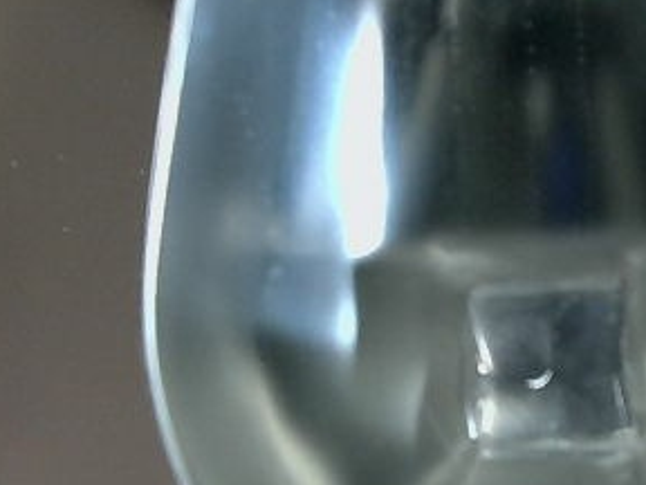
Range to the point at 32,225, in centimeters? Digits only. 32.9
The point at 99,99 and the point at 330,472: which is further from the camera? point at 99,99
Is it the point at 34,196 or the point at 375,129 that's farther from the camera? point at 34,196
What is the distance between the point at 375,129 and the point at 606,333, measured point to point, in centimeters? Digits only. 4.2
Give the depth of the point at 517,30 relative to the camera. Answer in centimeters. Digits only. 14.1
